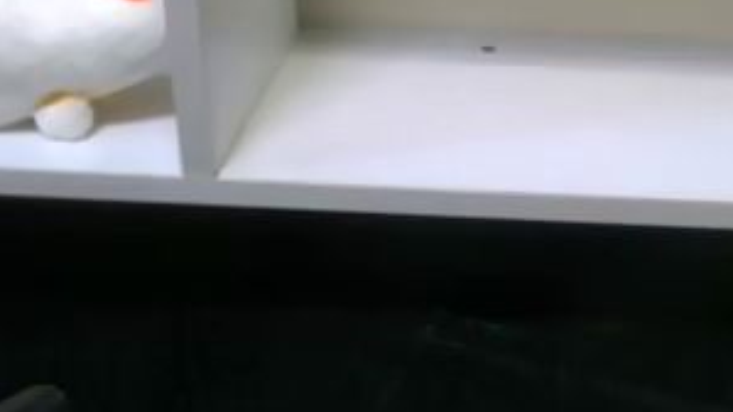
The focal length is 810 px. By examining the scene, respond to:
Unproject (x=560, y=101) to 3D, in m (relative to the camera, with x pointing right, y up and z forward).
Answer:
(0.093, 0.050, 0.375)

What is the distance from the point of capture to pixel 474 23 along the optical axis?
46.3 centimetres

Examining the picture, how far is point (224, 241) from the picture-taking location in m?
0.451

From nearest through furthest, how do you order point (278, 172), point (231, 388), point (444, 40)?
point (278, 172), point (231, 388), point (444, 40)

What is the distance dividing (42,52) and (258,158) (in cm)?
9.0

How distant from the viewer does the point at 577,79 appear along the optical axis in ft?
1.309

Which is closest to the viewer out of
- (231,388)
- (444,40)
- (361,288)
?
(231,388)

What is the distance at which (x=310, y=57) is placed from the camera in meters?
0.427

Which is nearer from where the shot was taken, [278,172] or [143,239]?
[278,172]

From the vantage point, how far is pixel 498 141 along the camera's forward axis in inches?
13.37

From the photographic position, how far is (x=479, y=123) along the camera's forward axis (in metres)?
0.354

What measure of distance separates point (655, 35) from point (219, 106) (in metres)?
0.271

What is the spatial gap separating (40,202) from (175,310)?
141mm

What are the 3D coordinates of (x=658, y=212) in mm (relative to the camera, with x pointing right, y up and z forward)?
(112, -2, 298)

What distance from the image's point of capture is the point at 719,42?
1.462 feet

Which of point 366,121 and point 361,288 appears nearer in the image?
point 366,121

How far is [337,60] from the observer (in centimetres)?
42.4

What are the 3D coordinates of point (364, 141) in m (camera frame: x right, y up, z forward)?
(0.000, 0.028, 0.342)

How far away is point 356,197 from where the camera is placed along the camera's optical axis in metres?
0.312

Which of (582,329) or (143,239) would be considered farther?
(143,239)

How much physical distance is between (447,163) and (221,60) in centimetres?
9.7

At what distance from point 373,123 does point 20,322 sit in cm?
19.1

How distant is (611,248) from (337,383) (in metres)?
0.174
